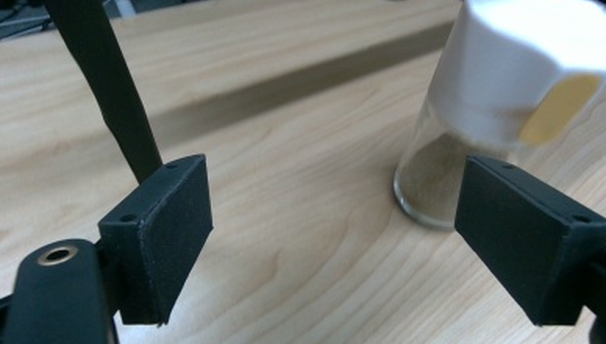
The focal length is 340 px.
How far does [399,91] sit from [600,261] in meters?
0.274

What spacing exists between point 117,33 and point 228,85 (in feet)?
0.496

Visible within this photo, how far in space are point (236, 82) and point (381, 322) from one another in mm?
237

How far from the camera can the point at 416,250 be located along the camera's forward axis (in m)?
0.213

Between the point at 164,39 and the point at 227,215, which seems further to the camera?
the point at 164,39

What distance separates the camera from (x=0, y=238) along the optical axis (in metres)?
0.204

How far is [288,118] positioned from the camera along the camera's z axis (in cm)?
28.7

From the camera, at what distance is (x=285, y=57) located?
13.75 inches

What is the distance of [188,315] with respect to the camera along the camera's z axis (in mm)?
180

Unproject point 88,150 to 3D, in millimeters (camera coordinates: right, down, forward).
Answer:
(-160, -16, 253)

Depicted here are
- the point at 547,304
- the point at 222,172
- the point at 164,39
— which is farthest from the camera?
the point at 164,39

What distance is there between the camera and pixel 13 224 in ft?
0.692

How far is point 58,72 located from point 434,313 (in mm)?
368

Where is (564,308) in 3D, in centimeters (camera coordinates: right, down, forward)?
(5.5, 2.9, 7.0)

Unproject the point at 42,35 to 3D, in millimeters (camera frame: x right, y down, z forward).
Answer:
(-270, -142, 353)

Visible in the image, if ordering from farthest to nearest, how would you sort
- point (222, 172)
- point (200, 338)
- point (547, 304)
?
point (222, 172), point (200, 338), point (547, 304)

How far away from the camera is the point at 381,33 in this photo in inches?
15.55

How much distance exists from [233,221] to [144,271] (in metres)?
0.153

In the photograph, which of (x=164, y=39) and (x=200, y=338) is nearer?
(x=200, y=338)

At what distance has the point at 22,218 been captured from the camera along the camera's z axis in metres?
0.214

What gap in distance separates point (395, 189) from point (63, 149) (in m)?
0.247

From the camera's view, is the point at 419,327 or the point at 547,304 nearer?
the point at 547,304

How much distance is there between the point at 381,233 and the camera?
0.719ft
